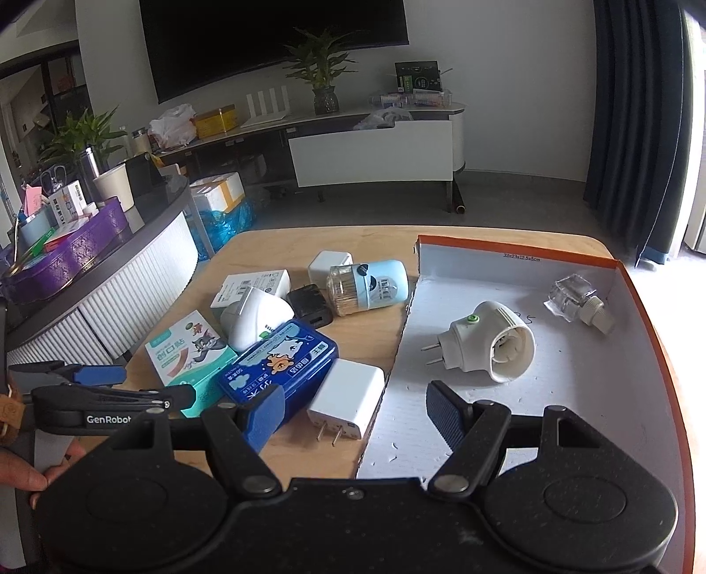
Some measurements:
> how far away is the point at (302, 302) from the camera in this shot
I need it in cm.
~30.6 cm
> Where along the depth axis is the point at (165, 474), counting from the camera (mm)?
~54 mm
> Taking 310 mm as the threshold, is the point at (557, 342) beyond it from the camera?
no
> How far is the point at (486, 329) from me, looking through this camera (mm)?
~213 mm
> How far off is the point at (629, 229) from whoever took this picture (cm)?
~85.2 cm
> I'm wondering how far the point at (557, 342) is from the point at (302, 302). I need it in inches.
~9.1 in
